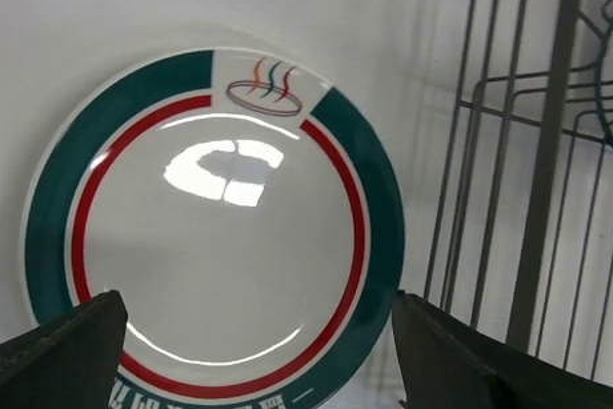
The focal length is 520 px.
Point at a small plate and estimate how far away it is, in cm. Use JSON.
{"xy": [216, 188], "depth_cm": 27.4}
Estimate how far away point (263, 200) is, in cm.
28.5
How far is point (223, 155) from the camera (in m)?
0.27
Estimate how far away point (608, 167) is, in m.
0.39
